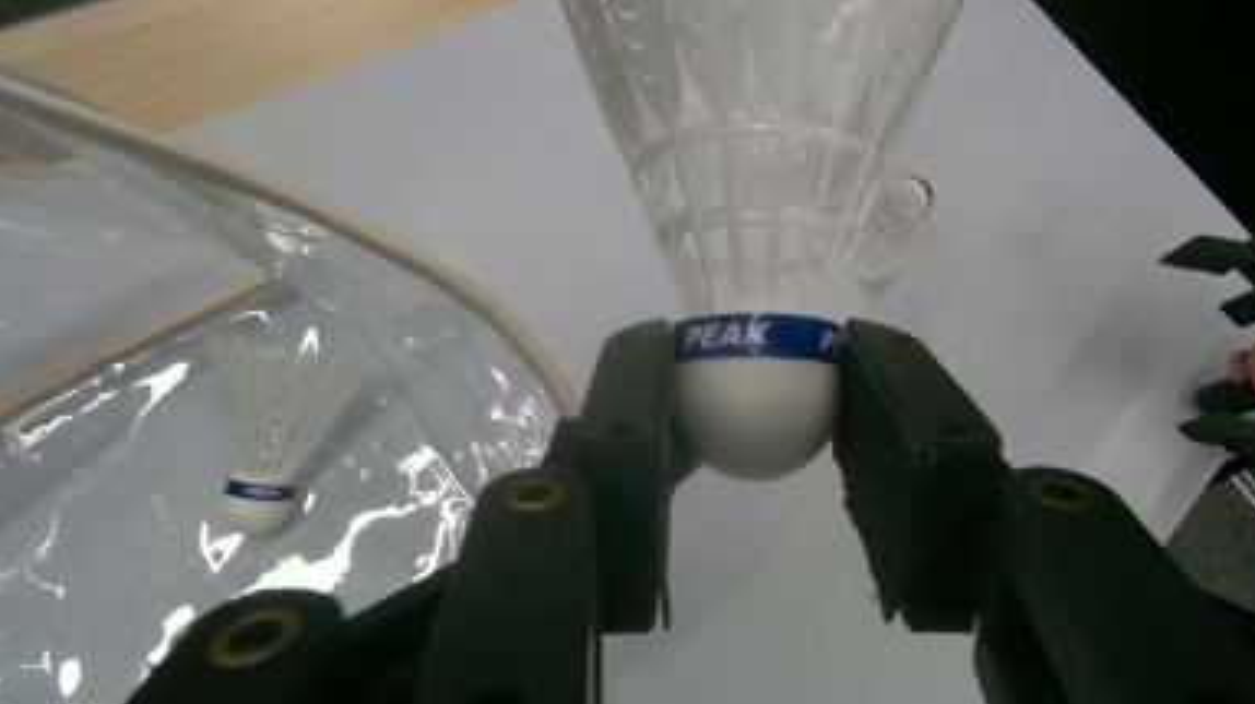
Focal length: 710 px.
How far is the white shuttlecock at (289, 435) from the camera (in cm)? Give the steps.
Physical size ≈ 6.6 cm
Endpoints: (289, 355), (289, 512)
Apparent size = 512 - 355 = 157 px
Depth = focal length · physical size / apparent size = 710 · 6.6 / 157 = 29.8 cm
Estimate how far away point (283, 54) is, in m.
0.40
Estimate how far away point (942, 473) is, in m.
0.07
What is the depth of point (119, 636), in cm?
28.0
